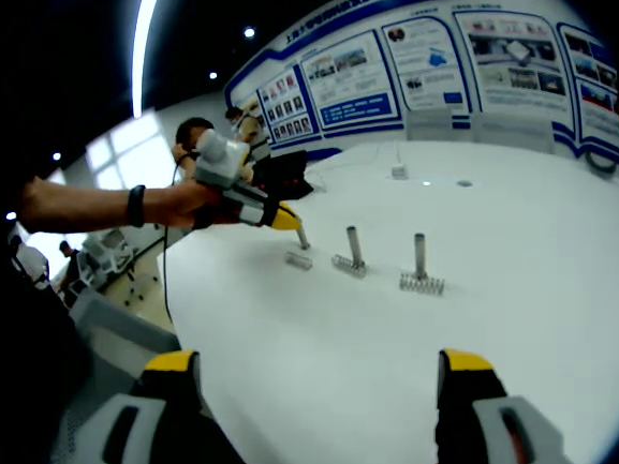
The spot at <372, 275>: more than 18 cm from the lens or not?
yes
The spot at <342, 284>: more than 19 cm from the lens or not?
yes
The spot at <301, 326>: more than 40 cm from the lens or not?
no
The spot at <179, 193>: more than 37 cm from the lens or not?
no
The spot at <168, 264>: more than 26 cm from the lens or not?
yes
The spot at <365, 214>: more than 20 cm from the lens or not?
yes
